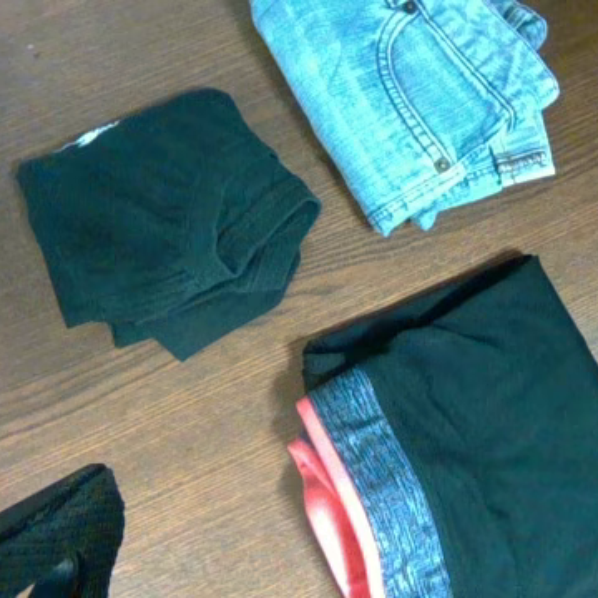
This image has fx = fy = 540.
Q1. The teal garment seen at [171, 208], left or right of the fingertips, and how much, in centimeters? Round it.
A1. left by 13 cm

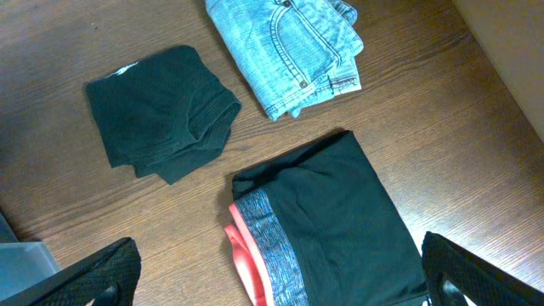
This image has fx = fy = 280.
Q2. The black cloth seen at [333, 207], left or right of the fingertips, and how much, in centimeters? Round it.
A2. right by 8 cm

